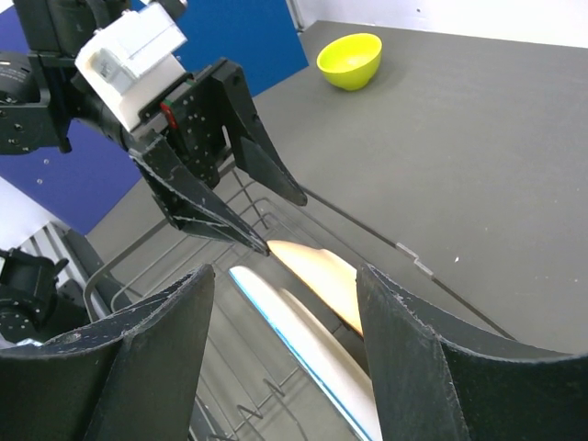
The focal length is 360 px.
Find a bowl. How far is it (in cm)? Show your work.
Location: (352, 75)
Opposite edges: (326, 78), (380, 42)
Apparent size = sqrt((380 - 326)^2 + (78 - 42)^2) = 65 px
Actual size ≈ 10.7 cm
Distance from the camera = focal length * actual size / apparent size = 360 * 10.7 / 65 = 59.3 cm
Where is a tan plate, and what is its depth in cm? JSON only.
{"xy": [327, 275], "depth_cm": 22.1}
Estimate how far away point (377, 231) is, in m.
0.45
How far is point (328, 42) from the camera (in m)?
0.77
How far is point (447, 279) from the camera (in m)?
0.39
